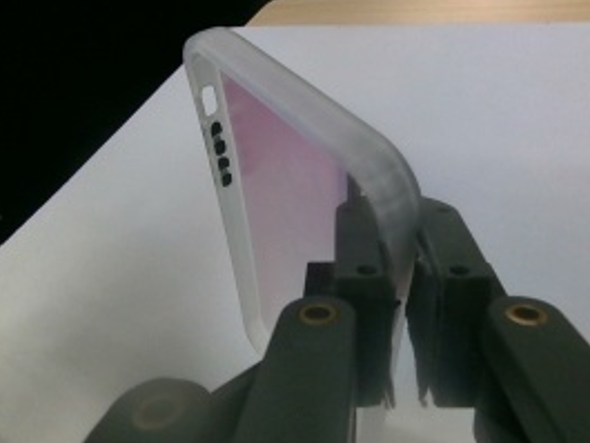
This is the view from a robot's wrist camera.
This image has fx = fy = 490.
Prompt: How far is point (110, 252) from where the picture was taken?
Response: 16.2 inches.

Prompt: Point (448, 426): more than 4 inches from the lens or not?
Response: Yes.

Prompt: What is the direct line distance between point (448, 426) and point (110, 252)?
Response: 11.9 inches.

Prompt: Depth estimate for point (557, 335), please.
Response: 2.4 inches.

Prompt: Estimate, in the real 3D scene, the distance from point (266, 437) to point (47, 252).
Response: 18.0 inches.

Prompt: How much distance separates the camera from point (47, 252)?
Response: 17.9 inches.

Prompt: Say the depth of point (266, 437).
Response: 2.0 inches.

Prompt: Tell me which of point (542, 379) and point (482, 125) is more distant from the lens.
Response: Point (482, 125).

